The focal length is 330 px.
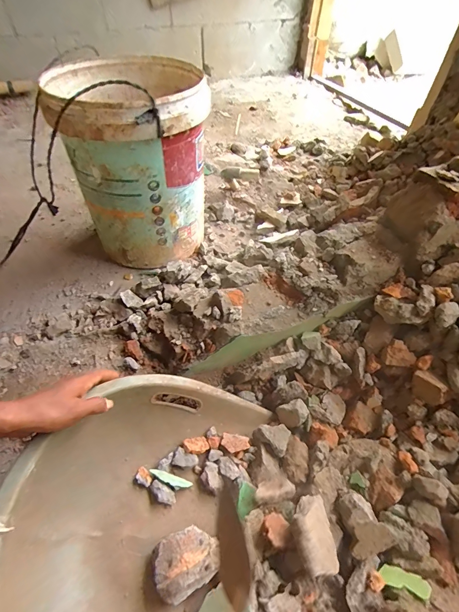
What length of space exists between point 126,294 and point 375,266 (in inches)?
19.37

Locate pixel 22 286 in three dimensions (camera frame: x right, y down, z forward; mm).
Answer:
(-494, -48, 778)

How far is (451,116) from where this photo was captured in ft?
3.018

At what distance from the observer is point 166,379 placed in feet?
1.804

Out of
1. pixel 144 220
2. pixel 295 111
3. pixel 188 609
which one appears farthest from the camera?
pixel 295 111

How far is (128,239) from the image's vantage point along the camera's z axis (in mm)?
731

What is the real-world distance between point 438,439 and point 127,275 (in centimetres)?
69.6

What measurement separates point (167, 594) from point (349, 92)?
6.014 feet

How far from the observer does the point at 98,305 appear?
2.275ft

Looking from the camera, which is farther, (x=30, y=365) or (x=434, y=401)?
(x=30, y=365)

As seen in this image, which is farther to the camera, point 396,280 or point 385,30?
point 385,30

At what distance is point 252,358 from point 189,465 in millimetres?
219

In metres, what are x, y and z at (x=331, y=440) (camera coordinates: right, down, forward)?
(0.179, 0.237, 0.573)

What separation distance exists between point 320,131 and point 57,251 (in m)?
1.083

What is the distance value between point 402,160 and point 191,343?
85.6 cm

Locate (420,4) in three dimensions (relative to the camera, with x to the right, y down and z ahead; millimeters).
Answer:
(970, -1529, 1654)

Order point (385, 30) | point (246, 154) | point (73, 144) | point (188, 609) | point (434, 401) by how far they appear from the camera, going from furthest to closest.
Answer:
point (385, 30), point (246, 154), point (73, 144), point (434, 401), point (188, 609)

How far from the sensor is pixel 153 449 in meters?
0.561

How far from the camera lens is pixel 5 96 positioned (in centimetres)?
136.6

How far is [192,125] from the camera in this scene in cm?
59.3

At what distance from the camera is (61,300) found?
72.9 cm

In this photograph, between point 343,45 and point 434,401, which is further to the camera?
point 343,45

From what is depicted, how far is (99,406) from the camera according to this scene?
44.1 centimetres
